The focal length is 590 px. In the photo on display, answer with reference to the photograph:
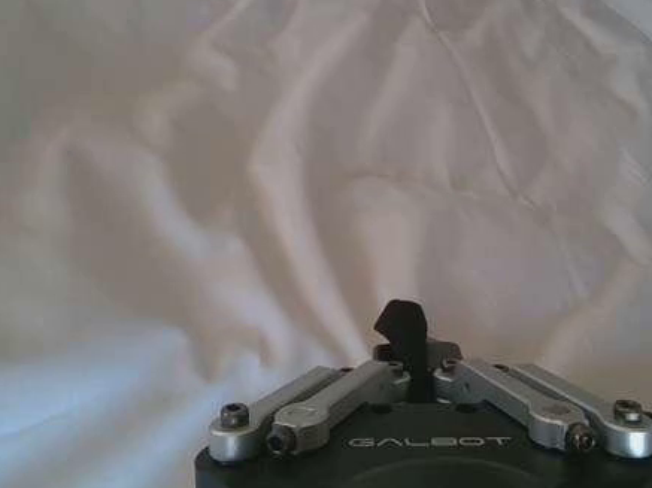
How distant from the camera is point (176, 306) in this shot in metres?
0.24

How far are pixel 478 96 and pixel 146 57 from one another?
10.70 inches

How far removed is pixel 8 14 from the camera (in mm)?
313

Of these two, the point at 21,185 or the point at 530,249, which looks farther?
the point at 530,249

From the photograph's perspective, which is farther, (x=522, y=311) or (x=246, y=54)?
(x=246, y=54)

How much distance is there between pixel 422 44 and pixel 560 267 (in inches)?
10.72

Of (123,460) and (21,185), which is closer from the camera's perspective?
(123,460)

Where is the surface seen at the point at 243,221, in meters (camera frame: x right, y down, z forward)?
(-0.038, -0.011, 0.283)

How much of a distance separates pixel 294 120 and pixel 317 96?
0.04 metres

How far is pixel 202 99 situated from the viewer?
35.2 centimetres

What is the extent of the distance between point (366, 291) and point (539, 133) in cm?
31.1

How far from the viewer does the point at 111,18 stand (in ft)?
1.22

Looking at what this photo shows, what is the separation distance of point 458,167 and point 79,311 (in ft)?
0.88

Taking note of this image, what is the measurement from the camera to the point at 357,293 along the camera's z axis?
0.27m

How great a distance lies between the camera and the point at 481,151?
429 mm

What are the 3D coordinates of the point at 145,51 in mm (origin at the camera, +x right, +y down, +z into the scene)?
(-110, -118, 365)

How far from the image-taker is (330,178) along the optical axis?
1.102 ft

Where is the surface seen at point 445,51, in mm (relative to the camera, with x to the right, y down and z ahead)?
(112, -181, 538)

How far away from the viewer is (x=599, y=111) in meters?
0.61

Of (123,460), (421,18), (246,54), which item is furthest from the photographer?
(421,18)

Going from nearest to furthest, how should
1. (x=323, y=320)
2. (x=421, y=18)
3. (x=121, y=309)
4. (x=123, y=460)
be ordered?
1. (x=123, y=460)
2. (x=121, y=309)
3. (x=323, y=320)
4. (x=421, y=18)

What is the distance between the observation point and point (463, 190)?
1.249ft

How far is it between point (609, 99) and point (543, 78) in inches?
4.01
